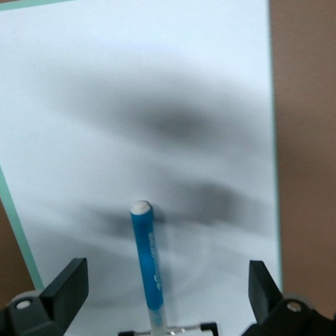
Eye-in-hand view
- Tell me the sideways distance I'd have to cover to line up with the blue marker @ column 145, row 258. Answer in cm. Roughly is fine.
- 2 cm left
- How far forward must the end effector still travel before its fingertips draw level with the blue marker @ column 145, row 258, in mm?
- about 55 mm
